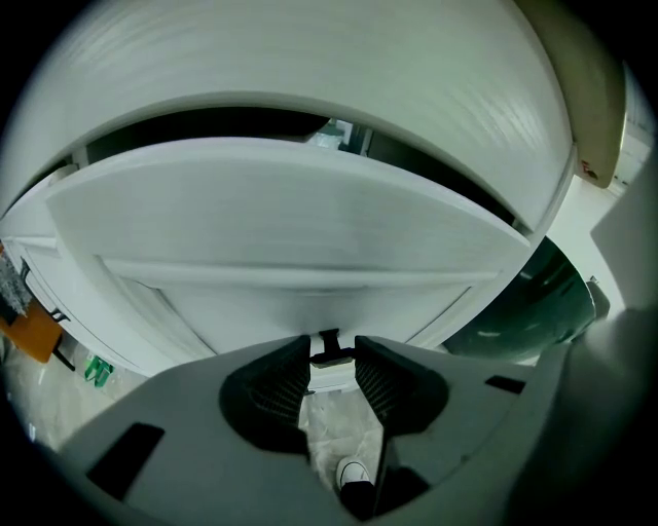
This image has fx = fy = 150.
Input: Camera distance of the spot at pixel (359, 326)?
[A] 386 mm
[B] 202 mm
[C] 106 mm
Output: C
